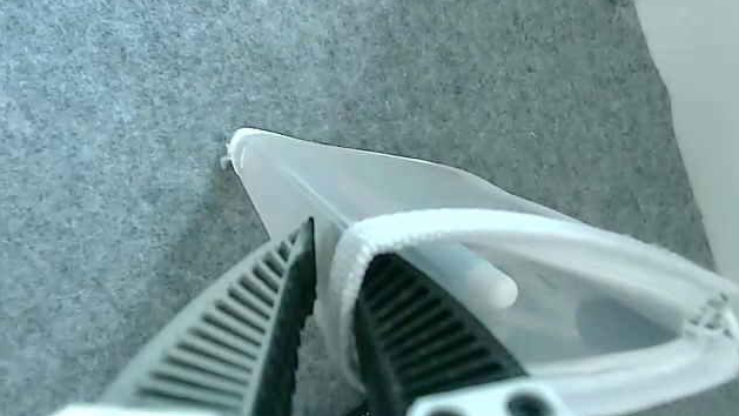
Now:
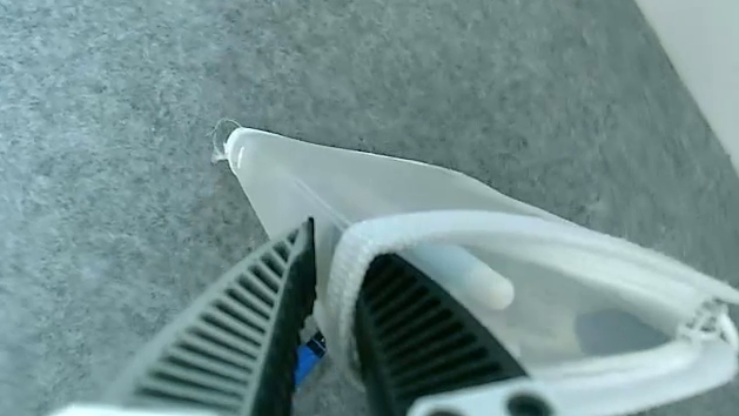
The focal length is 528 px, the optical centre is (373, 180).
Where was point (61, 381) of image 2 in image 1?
[98, 389]
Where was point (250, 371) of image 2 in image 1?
on the gripper
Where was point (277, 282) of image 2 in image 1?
on the gripper
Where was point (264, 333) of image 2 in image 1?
on the gripper
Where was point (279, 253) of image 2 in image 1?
on the gripper
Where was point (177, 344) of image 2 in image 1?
on the gripper
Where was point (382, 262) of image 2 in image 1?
on the gripper
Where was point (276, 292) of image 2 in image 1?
on the gripper
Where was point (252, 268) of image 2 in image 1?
on the gripper
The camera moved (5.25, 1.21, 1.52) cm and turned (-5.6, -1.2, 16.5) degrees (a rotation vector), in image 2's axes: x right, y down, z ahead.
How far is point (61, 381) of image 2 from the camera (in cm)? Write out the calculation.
Same point in image 1: (98, 389)
Lens distortion: small
Corrected for the turn = (98, 389) rotated by (5.6, 1.2, -16.5) degrees = (182, 394)
Parallax in x = 182 - 61 = 121 px
Pixels from centre = 182 - 373 = -191 px
Depth = (focal length × move right - pixels from centre × move ahead) / parallax = (528 × 5.25 - (-191) × 1.52) / 121 = (2772 - (-290.32)) / 121 = 3062.32 / 121 = 25.3 cm
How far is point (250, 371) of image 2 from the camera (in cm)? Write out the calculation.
Same point in image 1: it moves with the camera, so can't triangulate
Depth ≈ 8.8 cm
